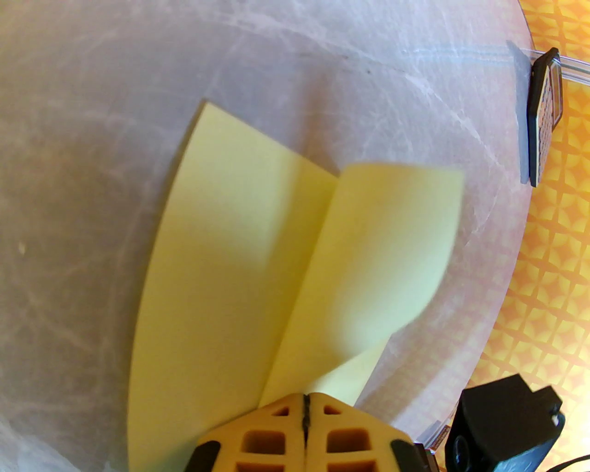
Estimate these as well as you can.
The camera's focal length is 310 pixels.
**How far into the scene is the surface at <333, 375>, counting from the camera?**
10.1 cm

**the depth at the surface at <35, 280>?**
3.5 cm

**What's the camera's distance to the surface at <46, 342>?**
3.8 cm

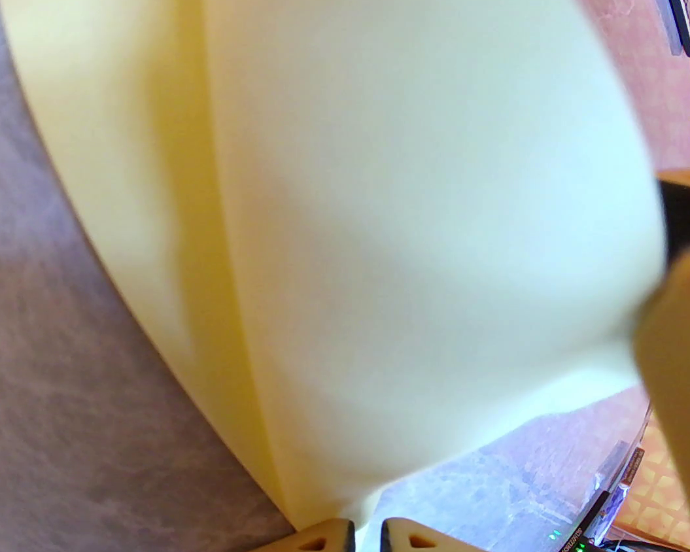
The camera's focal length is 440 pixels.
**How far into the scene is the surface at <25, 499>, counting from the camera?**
4.2 cm

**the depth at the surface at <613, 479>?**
41.3 cm

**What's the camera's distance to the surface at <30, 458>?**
4.3 cm

